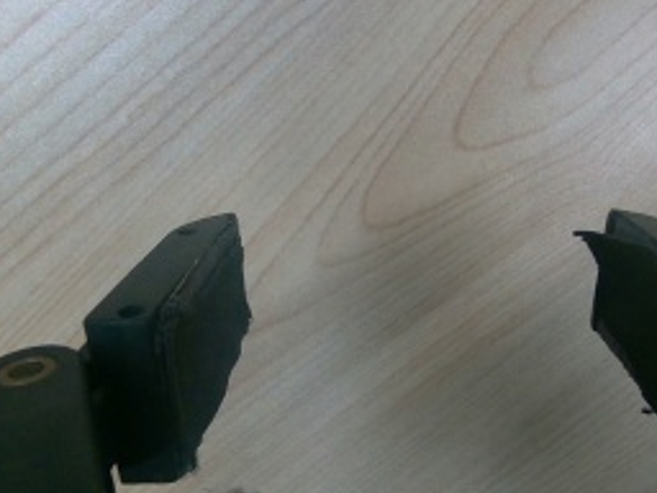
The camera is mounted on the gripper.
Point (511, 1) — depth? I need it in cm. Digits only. 12.6
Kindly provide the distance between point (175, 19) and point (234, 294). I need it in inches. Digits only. 2.8
